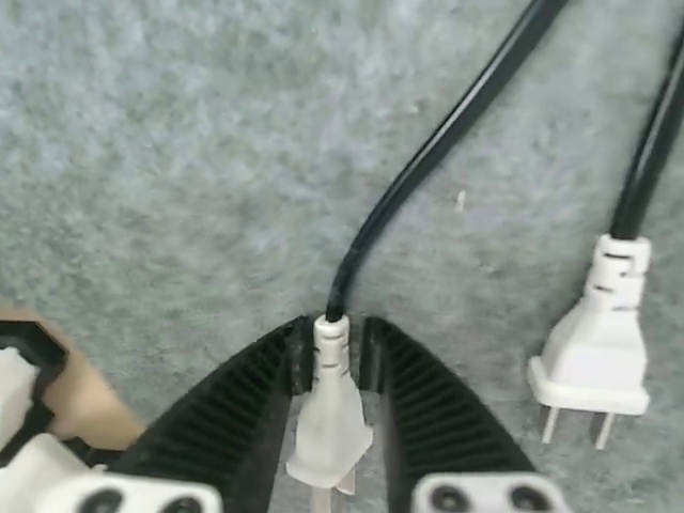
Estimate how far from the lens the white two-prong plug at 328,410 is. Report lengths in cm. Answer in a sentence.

The z-distance from the camera to the white two-prong plug at 328,410 is 12.5 cm.

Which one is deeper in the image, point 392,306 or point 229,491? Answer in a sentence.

Seen from the camera, of point 229,491 and point 392,306 the further one is point 392,306.

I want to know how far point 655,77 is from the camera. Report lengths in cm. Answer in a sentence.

Point 655,77 sits 9.4 cm from the camera.

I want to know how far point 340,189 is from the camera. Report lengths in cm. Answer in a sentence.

The camera depth at point 340,189 is 11.3 cm.

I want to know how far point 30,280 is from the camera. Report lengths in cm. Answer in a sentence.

The camera sees point 30,280 at a depth of 13.6 cm.

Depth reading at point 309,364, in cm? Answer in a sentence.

Relative to the camera, point 309,364 sits at a depth of 12.1 cm.

